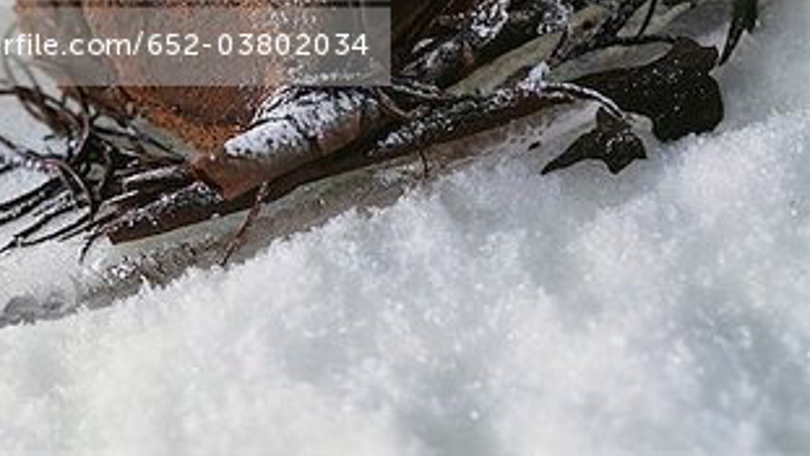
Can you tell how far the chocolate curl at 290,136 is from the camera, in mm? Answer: around 647 mm
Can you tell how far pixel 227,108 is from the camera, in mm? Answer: around 686 mm
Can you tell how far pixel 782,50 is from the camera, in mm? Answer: around 697 mm
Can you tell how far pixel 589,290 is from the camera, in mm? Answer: around 628 mm
